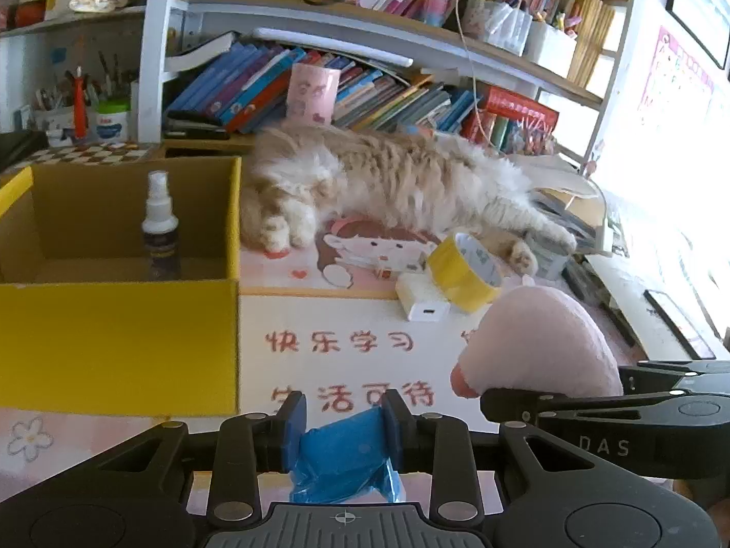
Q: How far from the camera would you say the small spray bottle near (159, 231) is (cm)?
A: Close to 29.1 cm.
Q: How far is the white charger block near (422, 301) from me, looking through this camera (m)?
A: I'd estimate 0.370 m.
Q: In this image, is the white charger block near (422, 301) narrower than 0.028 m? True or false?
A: false
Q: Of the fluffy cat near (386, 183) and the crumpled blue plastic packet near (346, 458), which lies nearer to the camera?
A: I'd say the crumpled blue plastic packet.
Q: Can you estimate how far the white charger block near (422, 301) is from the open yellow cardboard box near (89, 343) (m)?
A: Around 0.291 m.
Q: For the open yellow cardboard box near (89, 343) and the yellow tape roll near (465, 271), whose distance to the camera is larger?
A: The yellow tape roll is further.
